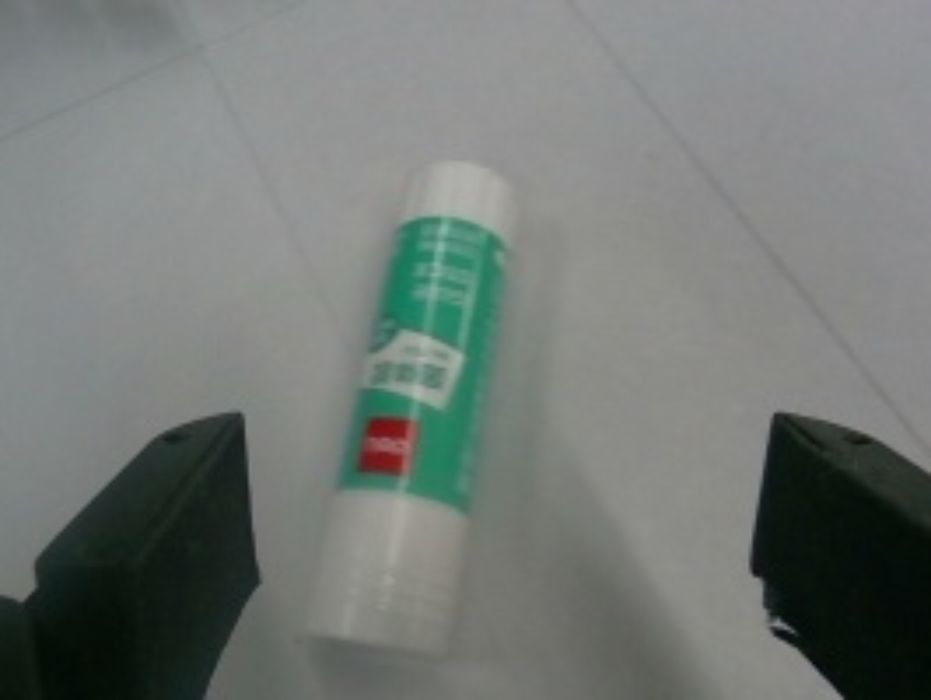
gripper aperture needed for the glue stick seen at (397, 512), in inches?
Roughly 0.9 in

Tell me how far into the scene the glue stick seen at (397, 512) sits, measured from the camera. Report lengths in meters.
Roughly 0.127 m

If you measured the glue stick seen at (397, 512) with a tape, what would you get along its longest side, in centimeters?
Roughly 9.3 cm

